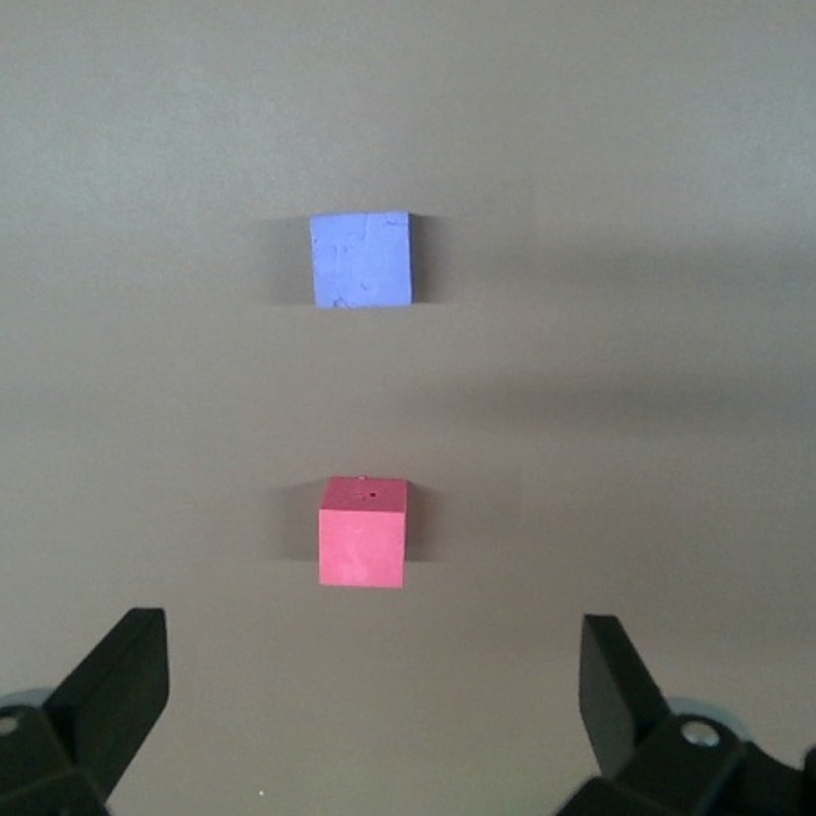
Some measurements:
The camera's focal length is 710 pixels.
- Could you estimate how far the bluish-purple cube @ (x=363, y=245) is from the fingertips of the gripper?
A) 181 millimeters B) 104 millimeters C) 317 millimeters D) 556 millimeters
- C)
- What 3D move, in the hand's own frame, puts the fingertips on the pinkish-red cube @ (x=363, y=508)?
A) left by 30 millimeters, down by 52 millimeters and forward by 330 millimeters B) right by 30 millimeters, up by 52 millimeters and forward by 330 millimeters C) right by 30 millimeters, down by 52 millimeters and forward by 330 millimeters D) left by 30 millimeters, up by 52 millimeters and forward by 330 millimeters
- A)
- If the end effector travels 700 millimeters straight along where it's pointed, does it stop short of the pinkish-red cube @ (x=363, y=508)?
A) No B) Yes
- A)
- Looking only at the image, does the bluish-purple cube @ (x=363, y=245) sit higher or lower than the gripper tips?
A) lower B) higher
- B)
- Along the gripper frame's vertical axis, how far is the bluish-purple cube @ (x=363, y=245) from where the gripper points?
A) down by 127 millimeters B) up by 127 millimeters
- B)
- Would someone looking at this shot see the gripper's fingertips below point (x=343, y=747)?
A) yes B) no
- B)
